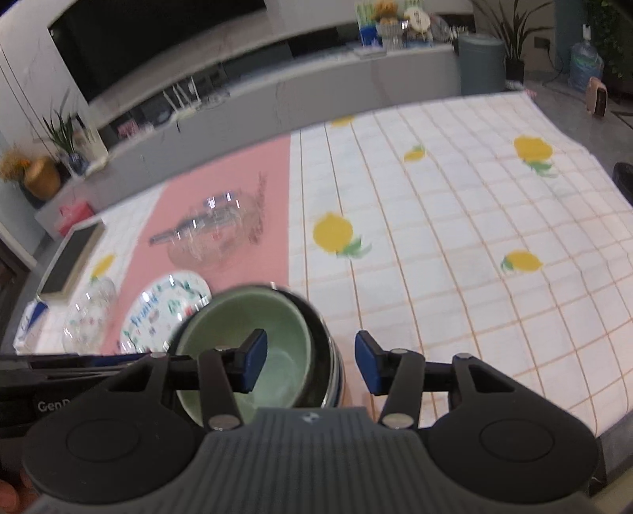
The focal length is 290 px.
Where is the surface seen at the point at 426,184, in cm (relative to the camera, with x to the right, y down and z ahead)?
(15.1, -10.9, 36.2)

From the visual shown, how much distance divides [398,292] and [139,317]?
1.068 feet

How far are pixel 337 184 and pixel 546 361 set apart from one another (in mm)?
342

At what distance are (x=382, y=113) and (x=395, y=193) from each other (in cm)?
25.6

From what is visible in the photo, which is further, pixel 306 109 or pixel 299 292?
pixel 306 109

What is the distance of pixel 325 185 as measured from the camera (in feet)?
1.362

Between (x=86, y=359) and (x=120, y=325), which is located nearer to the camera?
(x=86, y=359)

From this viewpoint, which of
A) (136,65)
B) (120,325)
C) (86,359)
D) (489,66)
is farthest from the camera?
(136,65)

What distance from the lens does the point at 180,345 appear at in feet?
0.576

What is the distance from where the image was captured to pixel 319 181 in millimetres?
424

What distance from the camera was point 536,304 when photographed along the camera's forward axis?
224 mm

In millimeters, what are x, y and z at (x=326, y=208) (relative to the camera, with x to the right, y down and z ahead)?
(19, -75, 383)

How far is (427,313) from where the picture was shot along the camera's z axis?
10.13 inches

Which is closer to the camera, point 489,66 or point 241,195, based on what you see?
point 241,195

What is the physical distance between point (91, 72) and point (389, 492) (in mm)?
2048

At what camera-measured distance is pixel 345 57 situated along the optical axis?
4.139 ft

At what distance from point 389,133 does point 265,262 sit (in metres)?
0.314

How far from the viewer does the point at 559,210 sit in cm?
27.4

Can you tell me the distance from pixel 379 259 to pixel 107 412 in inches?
11.41

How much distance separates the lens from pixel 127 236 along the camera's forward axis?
0.504 metres

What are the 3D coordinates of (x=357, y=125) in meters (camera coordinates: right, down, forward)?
(0.084, -0.265, 0.509)

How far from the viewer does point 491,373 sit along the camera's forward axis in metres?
0.072

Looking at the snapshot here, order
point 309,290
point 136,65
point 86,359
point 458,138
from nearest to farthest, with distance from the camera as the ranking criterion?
1. point 86,359
2. point 309,290
3. point 458,138
4. point 136,65
